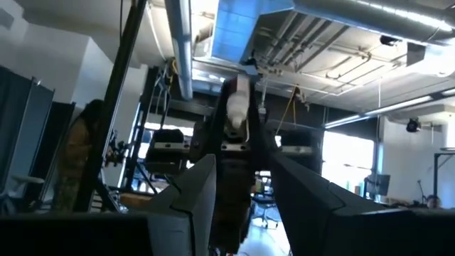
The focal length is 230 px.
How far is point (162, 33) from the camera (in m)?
3.422
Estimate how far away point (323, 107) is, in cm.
474.0
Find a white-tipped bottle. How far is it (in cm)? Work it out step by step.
Position in the image: (237, 106)
Endpoints: (227, 102), (249, 102)
Apparent span = 249 - 227 = 22 px
Physical span ≈ 1.7 cm
Distance = focal length * physical span / apparent span = 230 * 1.7 / 22 = 17.8 cm
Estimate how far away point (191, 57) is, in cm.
307.1
